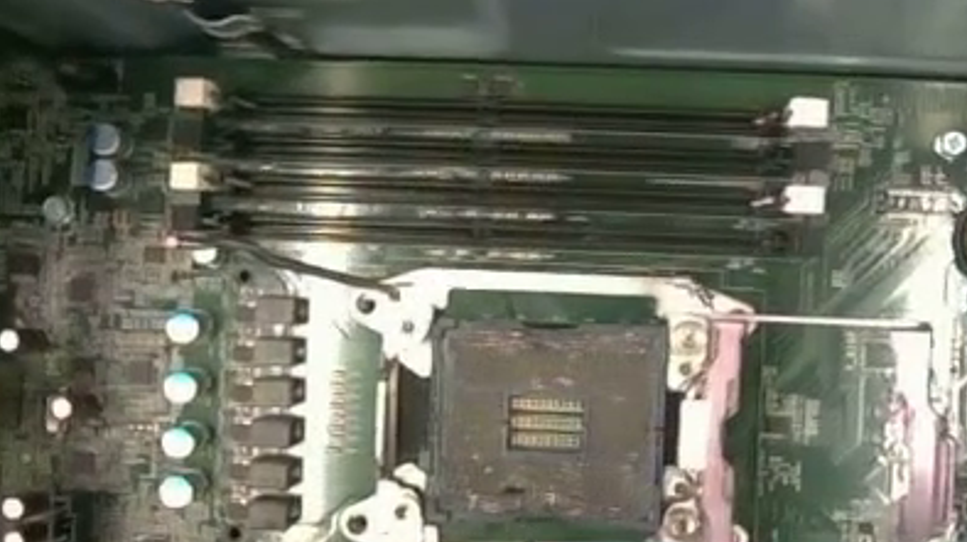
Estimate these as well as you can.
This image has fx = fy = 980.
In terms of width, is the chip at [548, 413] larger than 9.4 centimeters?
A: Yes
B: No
B: No
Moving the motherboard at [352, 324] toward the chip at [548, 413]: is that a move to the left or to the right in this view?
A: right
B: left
A: right
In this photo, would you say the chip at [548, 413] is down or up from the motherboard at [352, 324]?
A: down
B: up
A: down
